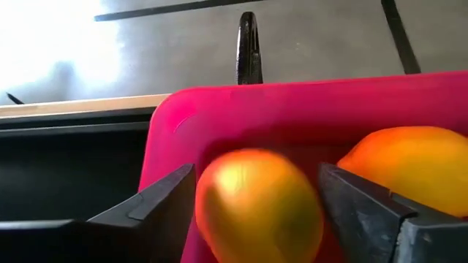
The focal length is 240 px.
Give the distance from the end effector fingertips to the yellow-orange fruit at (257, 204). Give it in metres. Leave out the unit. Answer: 0.017
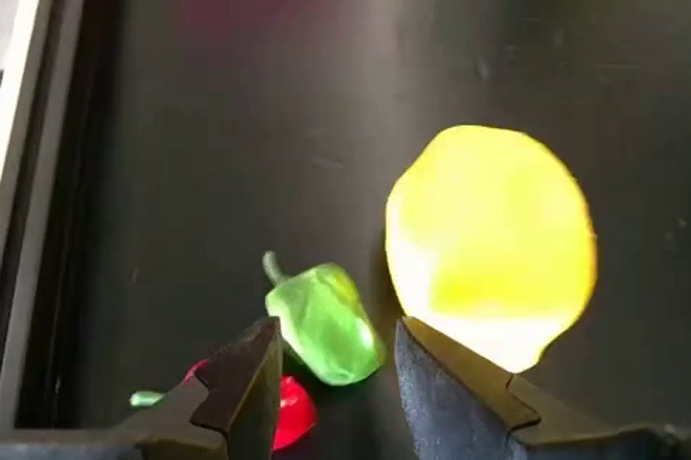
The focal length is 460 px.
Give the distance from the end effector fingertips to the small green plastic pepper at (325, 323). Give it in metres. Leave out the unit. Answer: 0.019
